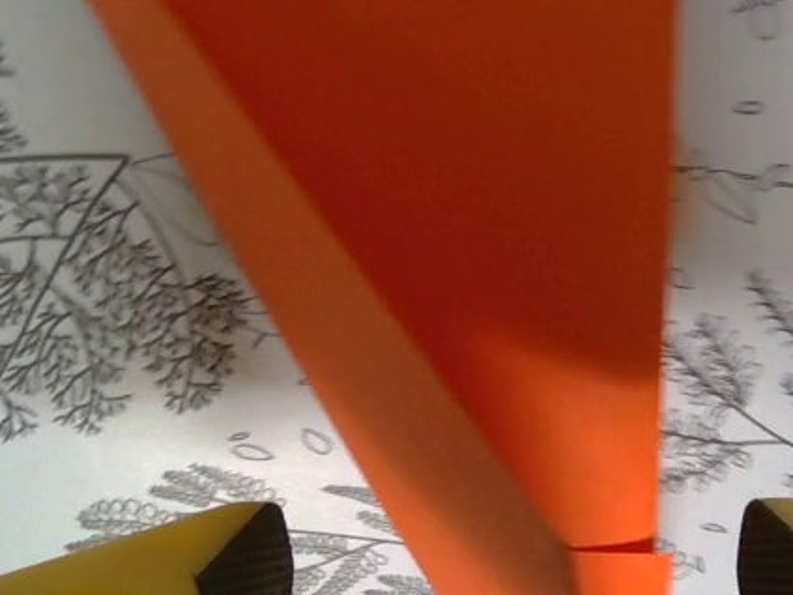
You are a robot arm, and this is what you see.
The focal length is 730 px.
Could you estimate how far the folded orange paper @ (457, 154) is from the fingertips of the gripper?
Measured at the fingertips, my distance to the folded orange paper @ (457, 154) is 5.3 cm.
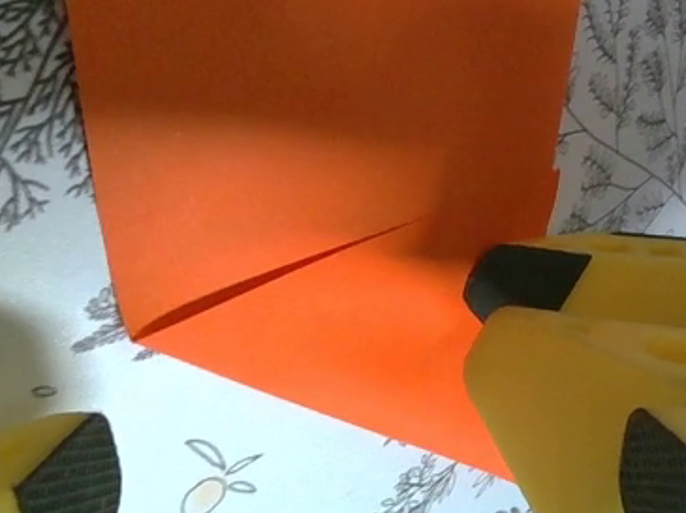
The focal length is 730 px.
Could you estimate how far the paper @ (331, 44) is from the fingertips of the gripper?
Measured at the fingertips, my distance to the paper @ (331, 44) is 5.7 cm.
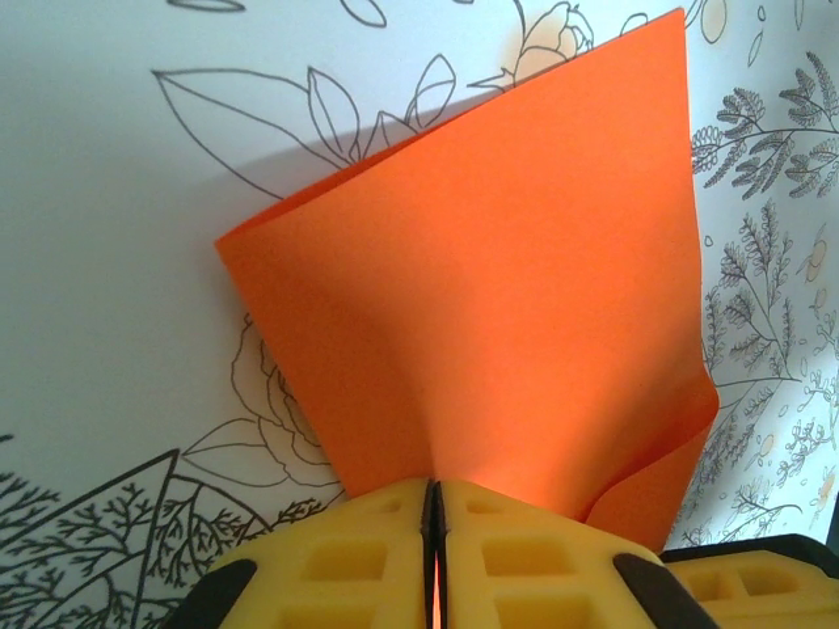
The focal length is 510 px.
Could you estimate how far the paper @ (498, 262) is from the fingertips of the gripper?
Measured at the fingertips, my distance to the paper @ (498, 262) is 4.5 cm.
